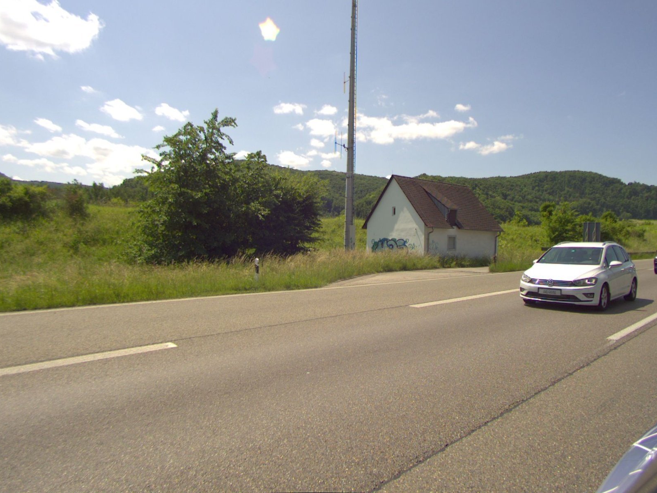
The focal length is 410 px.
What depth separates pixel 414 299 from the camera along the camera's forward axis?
1072 centimetres

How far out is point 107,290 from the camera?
10756 millimetres

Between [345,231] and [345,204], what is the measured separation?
187 cm

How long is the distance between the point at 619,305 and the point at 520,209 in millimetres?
55625

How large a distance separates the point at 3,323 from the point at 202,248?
41.3 feet

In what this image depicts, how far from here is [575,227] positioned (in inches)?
1776

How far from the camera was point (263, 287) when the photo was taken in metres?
13.5

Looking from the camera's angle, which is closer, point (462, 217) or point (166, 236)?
point (166, 236)

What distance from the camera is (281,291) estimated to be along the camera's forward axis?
12973 millimetres

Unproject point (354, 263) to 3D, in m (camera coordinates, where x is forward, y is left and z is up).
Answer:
(21.34, -1.36, -0.83)

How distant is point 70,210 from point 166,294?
1843cm

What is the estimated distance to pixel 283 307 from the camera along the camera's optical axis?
9.27 m

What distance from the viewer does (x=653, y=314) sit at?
28.3 feet

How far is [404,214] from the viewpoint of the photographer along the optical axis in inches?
1307

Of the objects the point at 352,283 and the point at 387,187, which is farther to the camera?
the point at 387,187

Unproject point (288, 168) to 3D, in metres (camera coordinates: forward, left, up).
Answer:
(25.63, 2.50, 4.72)

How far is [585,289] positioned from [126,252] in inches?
769

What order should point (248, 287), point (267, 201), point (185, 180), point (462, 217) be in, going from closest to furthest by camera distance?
point (248, 287) → point (185, 180) → point (267, 201) → point (462, 217)

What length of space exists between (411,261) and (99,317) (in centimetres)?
2171

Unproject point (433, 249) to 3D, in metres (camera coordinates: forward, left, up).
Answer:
(32.05, -8.16, -0.26)

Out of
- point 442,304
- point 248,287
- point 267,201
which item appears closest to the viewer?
point 442,304

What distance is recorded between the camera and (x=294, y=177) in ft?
80.7

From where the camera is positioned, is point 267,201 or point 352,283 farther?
point 267,201
